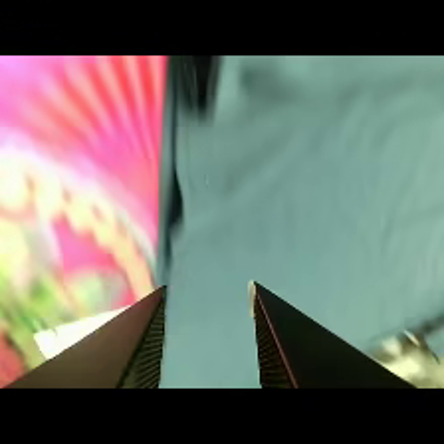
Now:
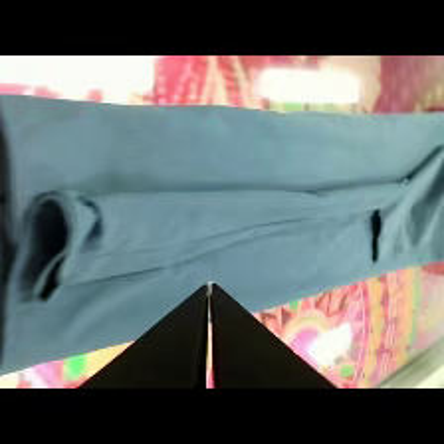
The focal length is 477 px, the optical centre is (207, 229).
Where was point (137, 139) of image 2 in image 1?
out of view
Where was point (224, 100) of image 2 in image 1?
out of view
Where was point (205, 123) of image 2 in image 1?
out of view
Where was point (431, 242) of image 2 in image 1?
out of view
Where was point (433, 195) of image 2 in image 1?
out of view
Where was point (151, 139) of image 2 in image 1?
out of view
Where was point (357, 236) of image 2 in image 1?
out of view
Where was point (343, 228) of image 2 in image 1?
out of view
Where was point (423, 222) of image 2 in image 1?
out of view
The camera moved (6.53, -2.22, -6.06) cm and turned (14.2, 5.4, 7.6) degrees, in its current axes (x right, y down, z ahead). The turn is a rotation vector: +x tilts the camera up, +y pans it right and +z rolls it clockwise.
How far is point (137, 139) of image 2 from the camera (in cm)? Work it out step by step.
In image 1: out of view, so can't triangulate
Depth by eye ~ 31.9 cm
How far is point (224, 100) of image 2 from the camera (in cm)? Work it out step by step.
In image 1: out of view, so can't triangulate
Depth by eye ~ 39.0 cm
